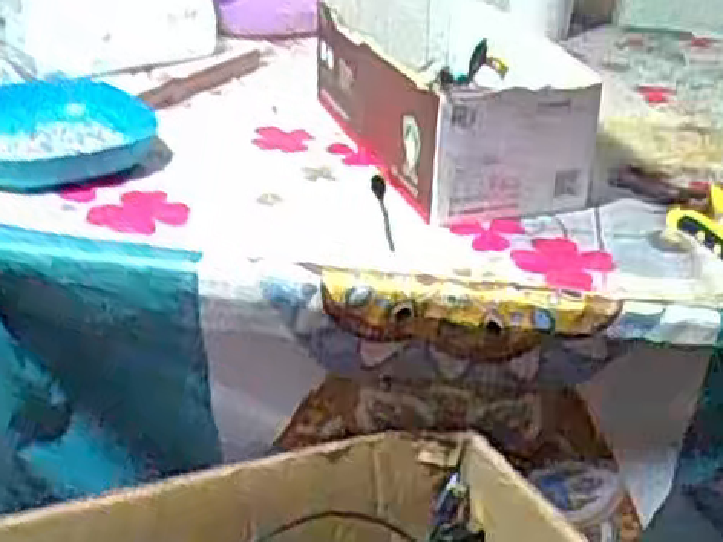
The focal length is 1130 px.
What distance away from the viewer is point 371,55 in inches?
31.00

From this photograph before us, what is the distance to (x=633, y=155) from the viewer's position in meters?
0.84

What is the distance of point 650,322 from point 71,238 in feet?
1.19

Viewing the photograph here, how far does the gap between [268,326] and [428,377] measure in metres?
0.11

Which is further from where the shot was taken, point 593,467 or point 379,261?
point 593,467

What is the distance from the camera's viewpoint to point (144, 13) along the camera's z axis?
35.46 inches

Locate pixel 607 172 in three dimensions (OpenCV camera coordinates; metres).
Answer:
(0.177, -0.071, 0.800)

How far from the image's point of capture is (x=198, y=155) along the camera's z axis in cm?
82.5

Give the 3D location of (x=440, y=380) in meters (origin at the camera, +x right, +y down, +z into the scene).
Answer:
(0.052, 0.073, 0.747)

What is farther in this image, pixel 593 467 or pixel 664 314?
pixel 593 467

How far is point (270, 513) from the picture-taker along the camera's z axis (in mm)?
764

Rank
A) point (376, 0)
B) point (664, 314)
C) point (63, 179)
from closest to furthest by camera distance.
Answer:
1. point (664, 314)
2. point (63, 179)
3. point (376, 0)

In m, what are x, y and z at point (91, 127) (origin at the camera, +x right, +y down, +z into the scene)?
(-0.191, -0.102, 0.818)

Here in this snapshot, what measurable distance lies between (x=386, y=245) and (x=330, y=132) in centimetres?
17.6

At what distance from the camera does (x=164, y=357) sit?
74.7cm

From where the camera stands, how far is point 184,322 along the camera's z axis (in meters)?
0.72

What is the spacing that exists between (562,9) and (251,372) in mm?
778

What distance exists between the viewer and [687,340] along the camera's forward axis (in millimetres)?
691

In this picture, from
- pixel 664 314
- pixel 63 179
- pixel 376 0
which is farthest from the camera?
pixel 376 0

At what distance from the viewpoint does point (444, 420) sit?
0.77 metres

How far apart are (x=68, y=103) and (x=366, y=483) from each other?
0.34m

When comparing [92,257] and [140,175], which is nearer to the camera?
[92,257]

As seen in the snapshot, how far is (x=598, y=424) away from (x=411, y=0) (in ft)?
1.23
